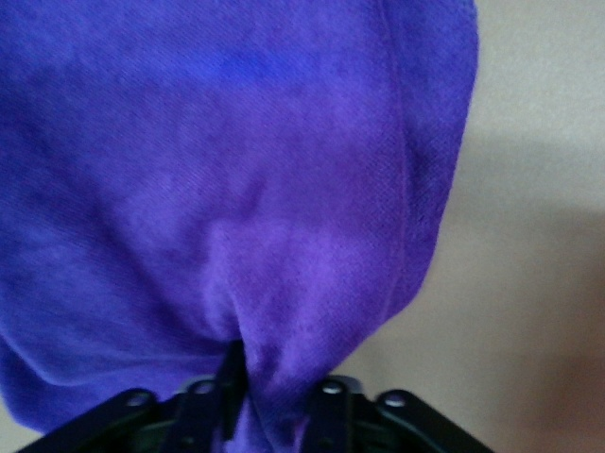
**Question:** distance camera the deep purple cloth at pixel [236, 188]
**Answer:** 13 cm

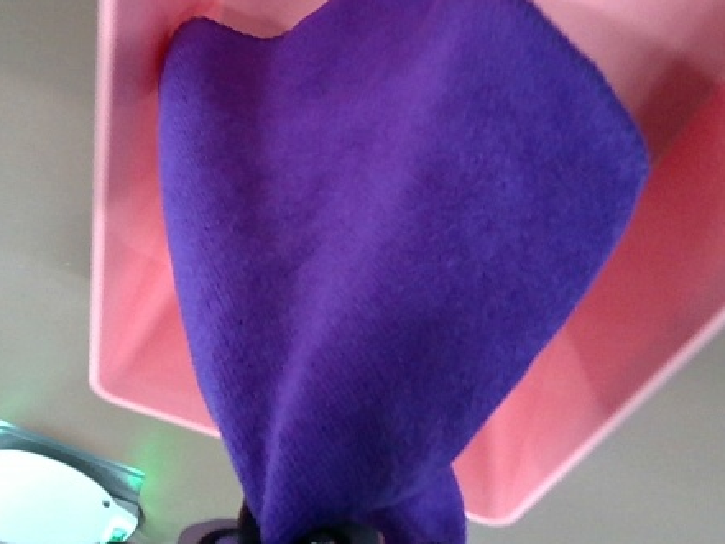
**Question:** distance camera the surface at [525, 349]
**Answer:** 15 cm

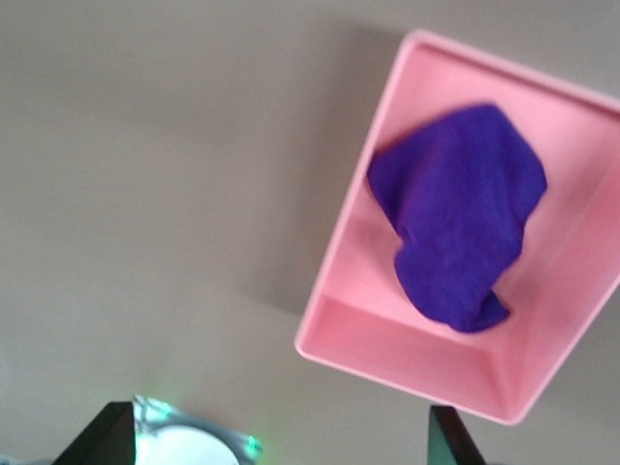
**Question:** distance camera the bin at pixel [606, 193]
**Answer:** 47 cm

